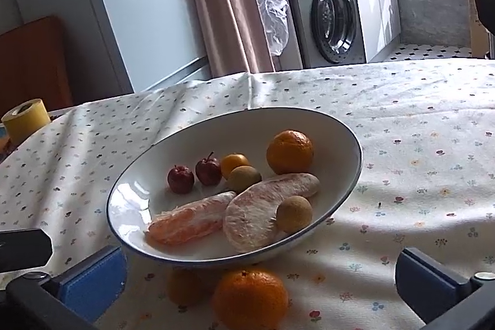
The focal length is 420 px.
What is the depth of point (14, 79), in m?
1.151
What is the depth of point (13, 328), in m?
0.074
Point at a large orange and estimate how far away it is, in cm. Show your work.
Position in the image: (250, 300)
Opposite edges: (211, 302), (289, 302)
Size in pixels = 289 - 211 = 78 px
Actual size: about 4.4 cm
Depth = focal length * actual size / size in pixels = 420 * 4.4 / 78 = 23.7 cm
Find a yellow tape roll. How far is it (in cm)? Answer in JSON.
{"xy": [25, 119], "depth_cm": 60.3}
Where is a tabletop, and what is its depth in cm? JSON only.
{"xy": [473, 183], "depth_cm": 29.7}
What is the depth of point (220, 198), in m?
0.317
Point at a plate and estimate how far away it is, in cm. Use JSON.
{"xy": [346, 172], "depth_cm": 30.4}
